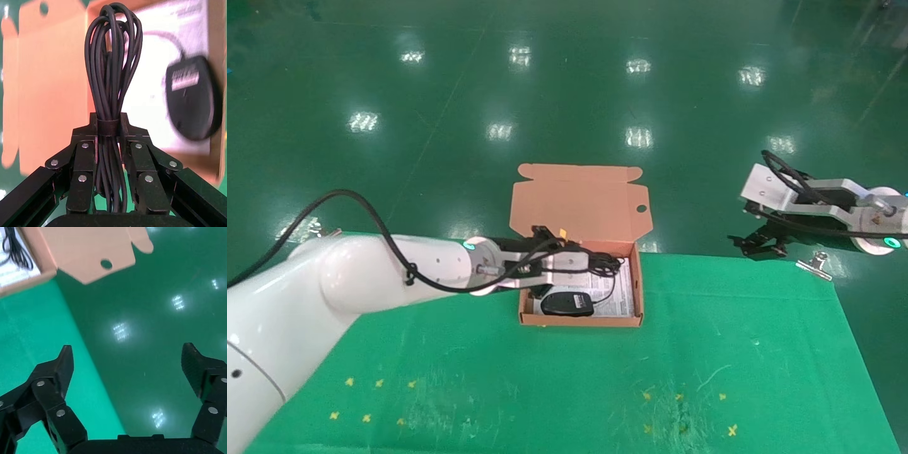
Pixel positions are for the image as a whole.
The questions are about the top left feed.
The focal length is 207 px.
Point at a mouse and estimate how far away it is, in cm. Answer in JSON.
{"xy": [193, 96], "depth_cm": 24.2}
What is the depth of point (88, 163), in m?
0.10
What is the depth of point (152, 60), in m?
0.28
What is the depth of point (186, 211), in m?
0.10
